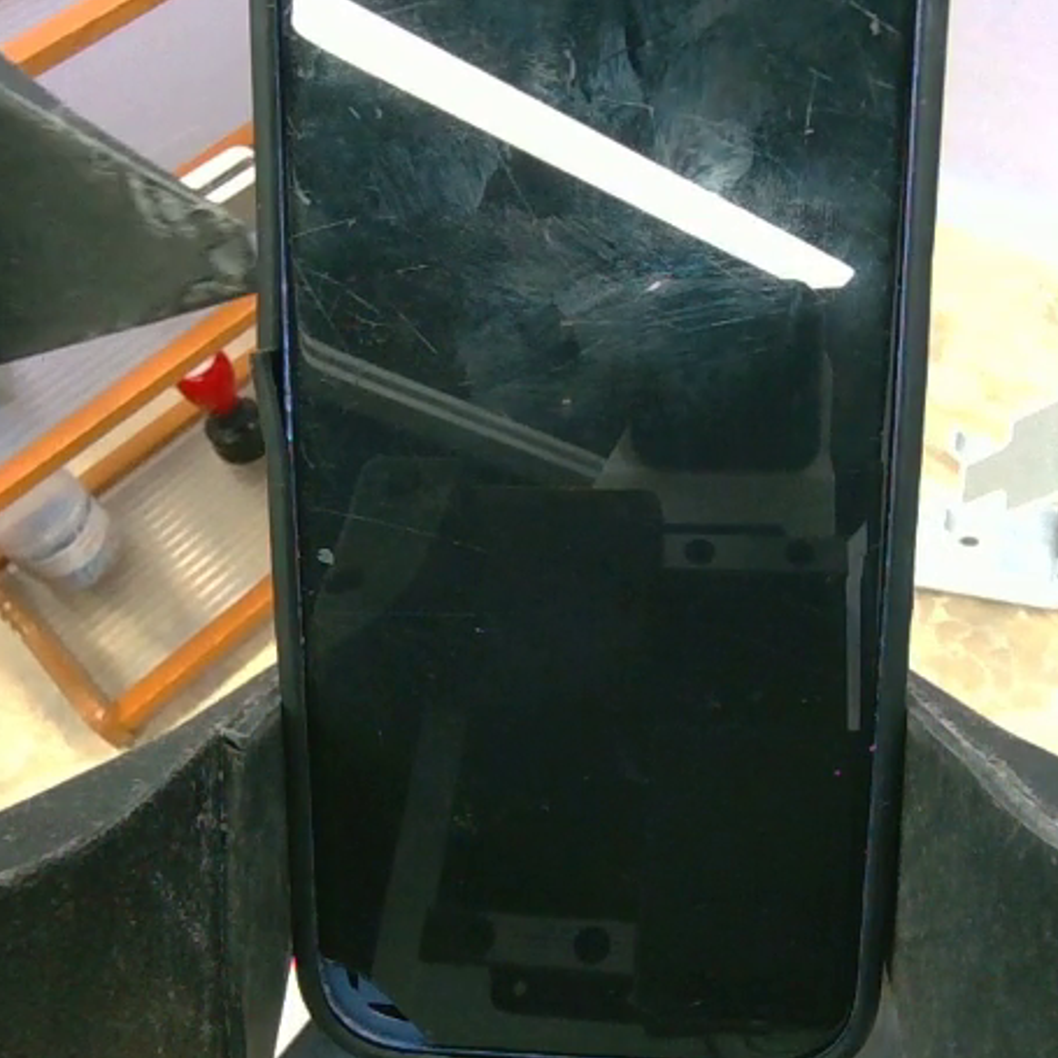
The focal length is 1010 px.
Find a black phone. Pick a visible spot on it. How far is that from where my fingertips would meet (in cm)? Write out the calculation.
Where the fingertips would meet: at (589, 673), depth ≈ 15.0 cm
Black phone: at (598, 205), depth ≈ 10.5 cm
Ahead = object depth − fingertip depth = 10.5 − 15.0 = -4.5 cm
Right of the fingertips ≈ 0.1 cm
Down from the fingertips ≈ -5.3 cm
Straight-line distance = √(ahead² + right² + down²) = √((-4.5)² + 0.1² + (-5.3)²) = 7.0 cm
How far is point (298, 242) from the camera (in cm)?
10.8
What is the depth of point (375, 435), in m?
0.111
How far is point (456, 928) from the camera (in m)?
0.122
